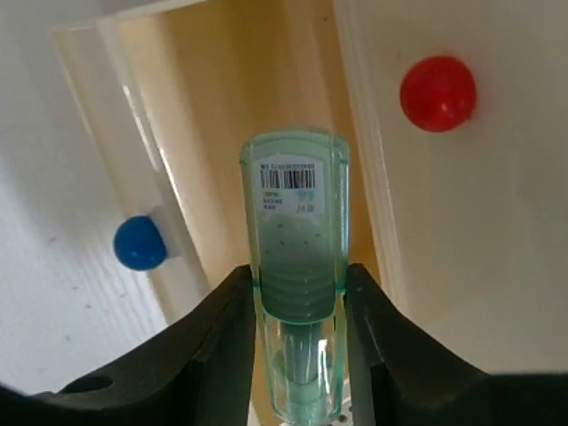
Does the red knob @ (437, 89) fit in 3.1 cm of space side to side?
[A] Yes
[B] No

[A]

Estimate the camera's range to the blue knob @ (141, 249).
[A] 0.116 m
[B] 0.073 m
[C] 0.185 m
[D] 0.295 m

[C]

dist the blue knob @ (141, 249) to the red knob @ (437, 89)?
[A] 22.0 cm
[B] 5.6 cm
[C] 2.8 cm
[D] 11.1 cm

[D]

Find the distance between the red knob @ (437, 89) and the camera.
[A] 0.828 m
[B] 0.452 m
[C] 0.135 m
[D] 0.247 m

[C]

